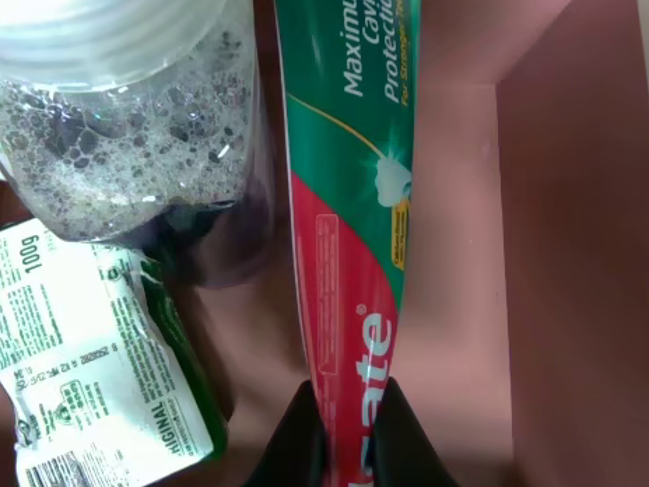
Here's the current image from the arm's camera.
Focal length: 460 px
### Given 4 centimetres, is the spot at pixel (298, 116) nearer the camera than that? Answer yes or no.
no

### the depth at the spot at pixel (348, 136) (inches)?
2.7 inches

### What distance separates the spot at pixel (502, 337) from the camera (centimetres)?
17.0 centimetres

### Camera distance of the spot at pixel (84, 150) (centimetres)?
6.7 centimetres

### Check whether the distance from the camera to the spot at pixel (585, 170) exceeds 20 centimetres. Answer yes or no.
no

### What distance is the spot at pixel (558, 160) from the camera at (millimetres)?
139 millimetres

